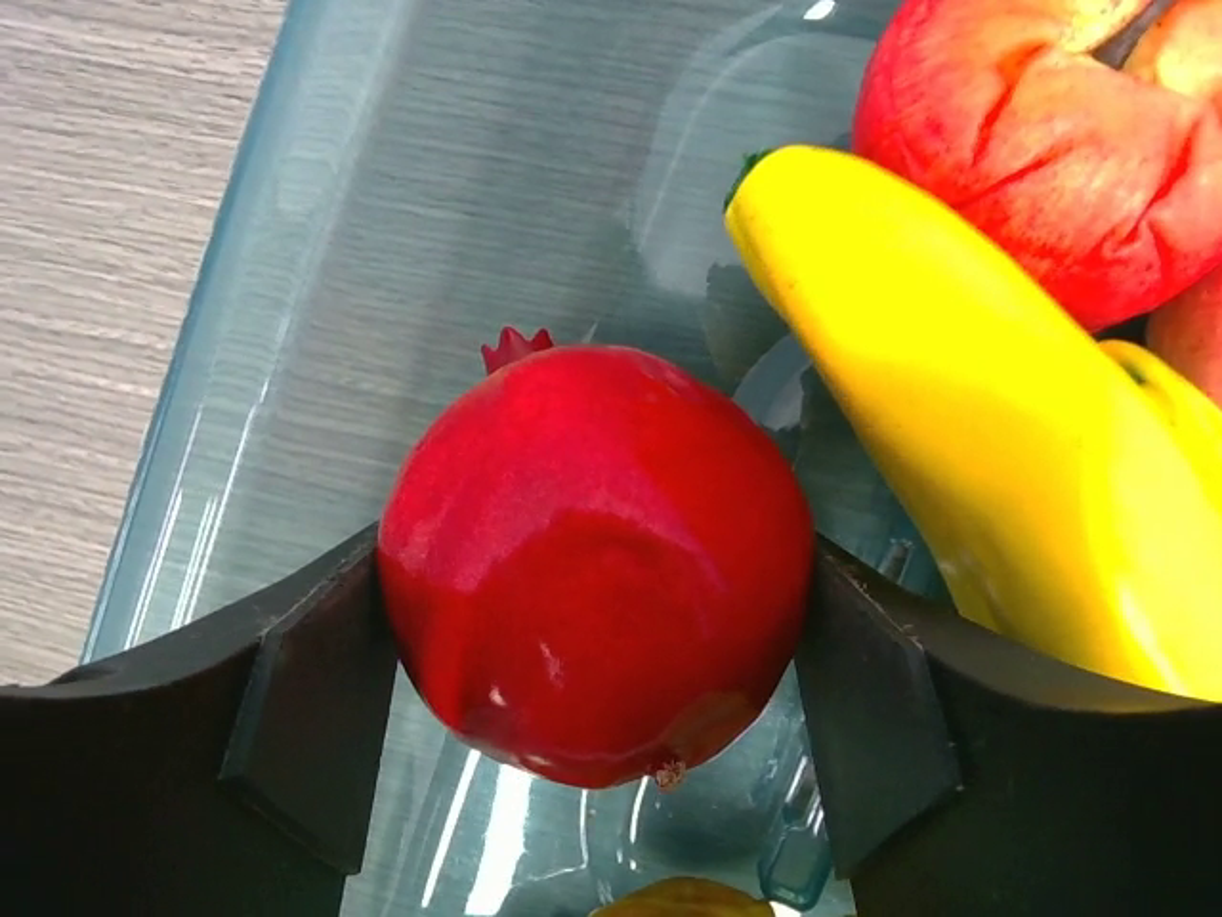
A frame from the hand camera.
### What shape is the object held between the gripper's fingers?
It is roundish, like a ball, with a small pointed crown at one end.

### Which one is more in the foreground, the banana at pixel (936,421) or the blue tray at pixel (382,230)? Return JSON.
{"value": "banana"}

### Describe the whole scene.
A gripper with two dark fingers holds a round red fruit that looks like a pomegranate over a see-through bluish container. Yellow banana-like fruit and a wrinkled red fruit or vegetable lie to the right, and part of another yellowish item shows at the bottom edge. The container sits on a grey surface with a wood-grain look.

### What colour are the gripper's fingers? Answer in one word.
Black

